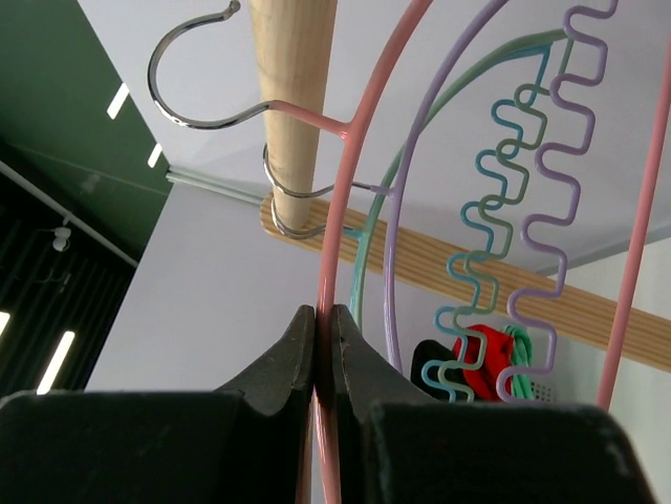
Q1. i need the depth for pixel (74, 267)
[A] 507 mm
[B] 2698 mm
[C] 1546 mm
[D] 886 mm
A1. [B] 2698 mm

Q2. In this image, is pixel (409, 364) over 430 mm away from the camera?
[A] Yes
[B] No
A2. [A] Yes

Q3. Report the point-to-point distance between pixel (295, 342) and pixel (173, 242).
[A] 1350 mm
[B] 950 mm
A3. [B] 950 mm

Q4. distance from pixel (604, 423) to pixel (15, 267)?
[A] 1350 mm
[B] 641 mm
[C] 5993 mm
[D] 2845 mm
A4. [D] 2845 mm

Q5. What's the spatial distance between pixel (260, 186) and pixel (74, 267)?
[A] 2339 mm
[B] 1066 mm
A5. [A] 2339 mm

Q6. depth of pixel (15, 267)
[A] 1296 mm
[B] 749 mm
[C] 2243 mm
A6. [C] 2243 mm

Q7. Say the depth of pixel (295, 342).
[A] 352 mm
[B] 191 mm
[C] 104 mm
A7. [C] 104 mm

